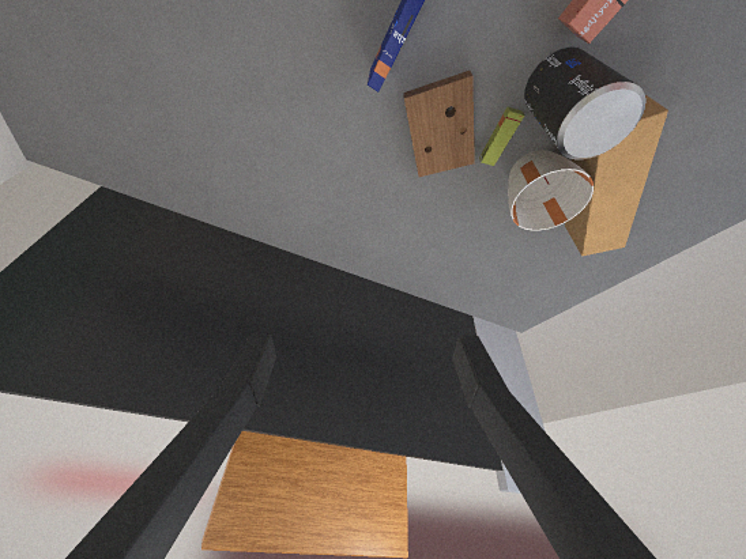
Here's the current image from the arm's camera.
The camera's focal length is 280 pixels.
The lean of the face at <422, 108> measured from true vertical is 90 deg.
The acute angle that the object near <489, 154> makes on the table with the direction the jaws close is 79 deg.
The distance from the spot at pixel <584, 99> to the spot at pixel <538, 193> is 0.203 m.
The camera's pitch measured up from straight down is 50 deg.
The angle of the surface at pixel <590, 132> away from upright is 90 deg.
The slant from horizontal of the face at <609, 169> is 0 deg.
